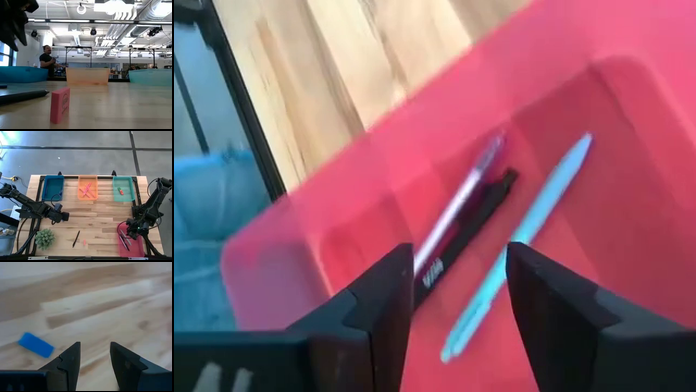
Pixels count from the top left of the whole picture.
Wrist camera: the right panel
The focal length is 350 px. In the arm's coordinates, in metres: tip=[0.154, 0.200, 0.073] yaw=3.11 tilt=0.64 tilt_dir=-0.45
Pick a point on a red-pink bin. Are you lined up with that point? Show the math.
Red-pink bin: pixel (642, 163)
Going straight down, the gripper lands at: (541, 221)
Error right in the picture ≈ 0.040 m
Error up in the picture ≈ 0.028 m
Picture right, in the arm's axes = (cos(yaw), sin(yaw)) = (cos(3.11), sin(3.11)) = (-1.000, 0.032)
Picture up, in the arm's axes = (-sin(yaw), cos(yaw)) = (-0.032, -1.000)
Move = error right * picture right + error up * picture up = 0.040 * (-1.000, 0.032) + 0.028 * (-0.032, -1.000) = (-0.041, -0.027) m
Goal = tip + move = (0.154, 0.200) + (-0.041, -0.027) = (0.113, 0.173) m
Length of the move = sqrt((-0.041)^2 + (-0.027)^2) = 0.049 m
Lined up (within 0.02 m)? 0.049 >= 0.02, so no
